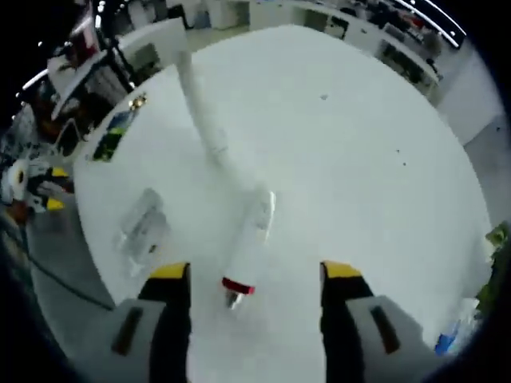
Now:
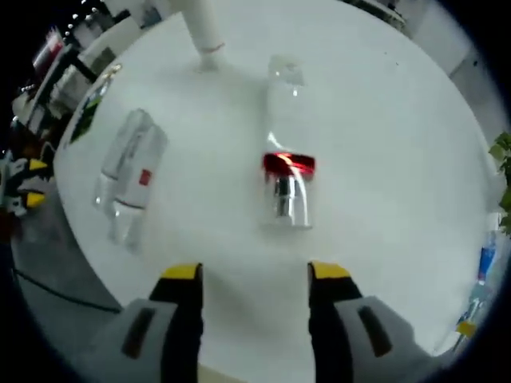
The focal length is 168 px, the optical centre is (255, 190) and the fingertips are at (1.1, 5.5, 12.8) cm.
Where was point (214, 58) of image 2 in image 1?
[218, 157]
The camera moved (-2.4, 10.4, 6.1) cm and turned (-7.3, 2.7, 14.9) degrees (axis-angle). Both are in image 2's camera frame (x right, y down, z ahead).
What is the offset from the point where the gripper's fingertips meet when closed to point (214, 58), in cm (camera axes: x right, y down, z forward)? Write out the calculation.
In image 1: (218, 157)
Lens distortion: too large to triangulate
Depth ≈ 15.6 cm
Right of the camera ≈ -5.2 cm
Down from the camera ≈ -16.4 cm
From the fingertips = (right, down, depth) - fingertips = (-5.2, -16.4, 15.6) - (1.1, 5.5, 12.8) = (-6.3, -21.9, 2.8) cm
Between the fingers? no
